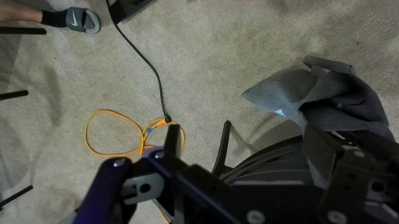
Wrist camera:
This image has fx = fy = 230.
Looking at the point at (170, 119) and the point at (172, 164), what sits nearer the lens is the point at (172, 164).
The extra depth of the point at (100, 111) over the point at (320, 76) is 0.76 meters.
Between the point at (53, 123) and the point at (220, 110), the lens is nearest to the point at (220, 110).
